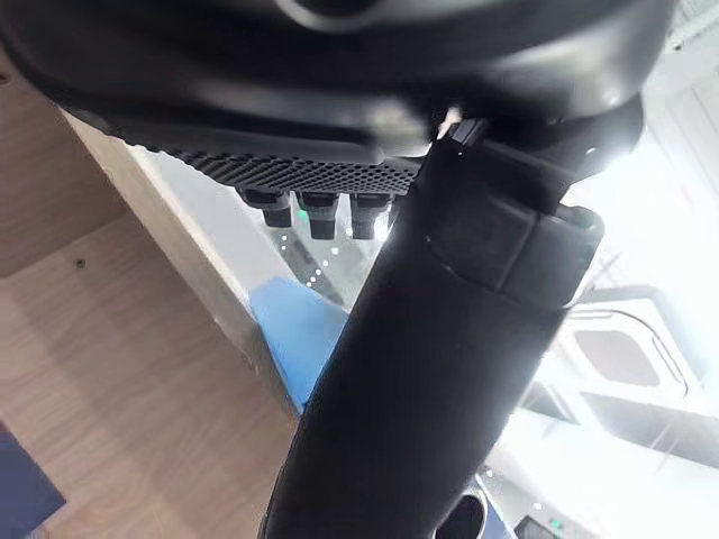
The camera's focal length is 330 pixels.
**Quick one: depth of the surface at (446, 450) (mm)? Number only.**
55

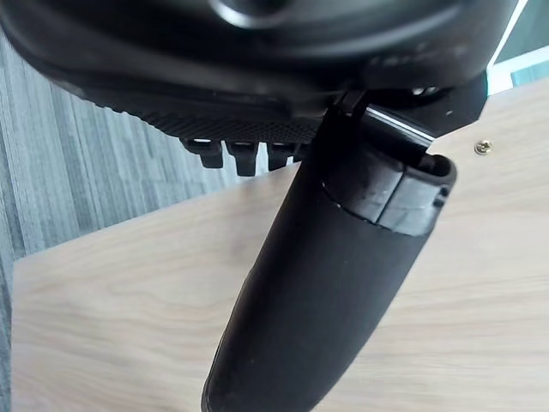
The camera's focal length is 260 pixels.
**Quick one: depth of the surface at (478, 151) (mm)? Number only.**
137

